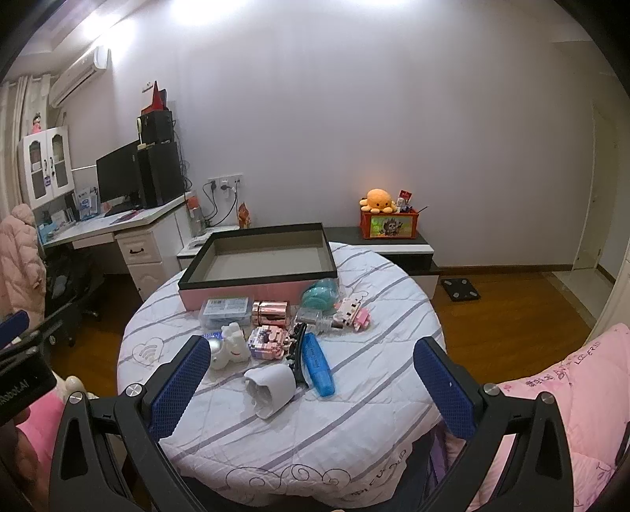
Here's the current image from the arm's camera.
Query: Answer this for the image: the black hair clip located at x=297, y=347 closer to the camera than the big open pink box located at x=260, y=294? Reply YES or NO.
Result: YES
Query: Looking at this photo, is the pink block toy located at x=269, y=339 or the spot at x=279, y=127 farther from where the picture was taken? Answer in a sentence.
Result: The spot at x=279, y=127 is further away.
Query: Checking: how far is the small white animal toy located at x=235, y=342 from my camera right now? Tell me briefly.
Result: 11.2 inches from the camera.
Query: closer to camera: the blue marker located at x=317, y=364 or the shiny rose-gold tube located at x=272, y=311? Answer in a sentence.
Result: The nearer one is the blue marker.
